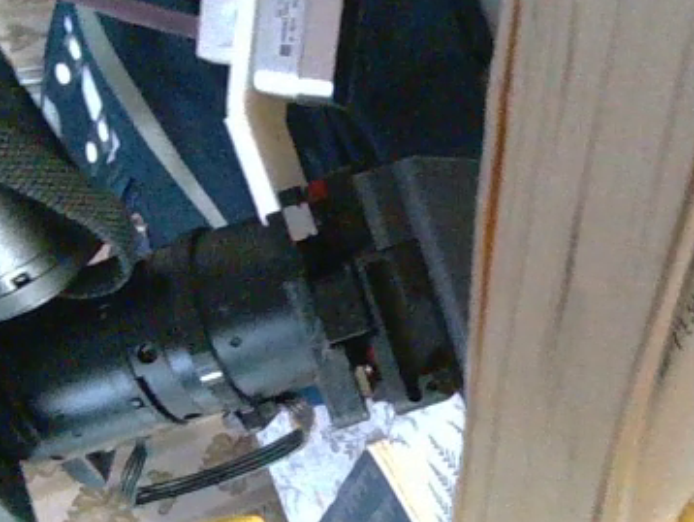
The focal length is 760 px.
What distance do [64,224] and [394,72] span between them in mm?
136

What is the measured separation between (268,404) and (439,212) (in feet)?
0.301

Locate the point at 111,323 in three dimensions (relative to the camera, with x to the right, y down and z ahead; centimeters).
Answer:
(-6.7, 1.8, 22.9)

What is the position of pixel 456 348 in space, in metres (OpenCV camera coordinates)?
(0.029, 0.023, 0.195)

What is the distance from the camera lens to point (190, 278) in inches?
8.94

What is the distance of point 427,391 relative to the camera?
20.0 centimetres

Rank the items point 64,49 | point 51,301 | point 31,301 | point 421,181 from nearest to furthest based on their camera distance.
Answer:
point 421,181, point 31,301, point 51,301, point 64,49

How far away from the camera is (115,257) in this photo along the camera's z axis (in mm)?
229

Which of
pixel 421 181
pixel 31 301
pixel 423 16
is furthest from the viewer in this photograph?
pixel 423 16

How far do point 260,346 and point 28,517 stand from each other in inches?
3.13

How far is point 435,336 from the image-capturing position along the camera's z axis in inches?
7.77

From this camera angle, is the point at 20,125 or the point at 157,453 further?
the point at 157,453

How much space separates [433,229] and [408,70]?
123mm

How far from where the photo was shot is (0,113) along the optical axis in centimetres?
20.0

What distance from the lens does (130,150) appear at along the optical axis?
0.457 metres

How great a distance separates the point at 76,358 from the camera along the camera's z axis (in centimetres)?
22.9

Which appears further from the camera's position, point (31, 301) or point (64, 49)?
point (64, 49)

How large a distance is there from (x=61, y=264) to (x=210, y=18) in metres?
0.081

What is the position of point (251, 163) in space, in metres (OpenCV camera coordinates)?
(-0.026, -0.027, 0.219)

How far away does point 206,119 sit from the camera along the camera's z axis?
35.2cm

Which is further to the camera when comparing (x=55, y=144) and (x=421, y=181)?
(x=55, y=144)

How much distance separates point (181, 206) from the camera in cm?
42.1

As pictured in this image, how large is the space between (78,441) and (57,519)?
24.44 inches
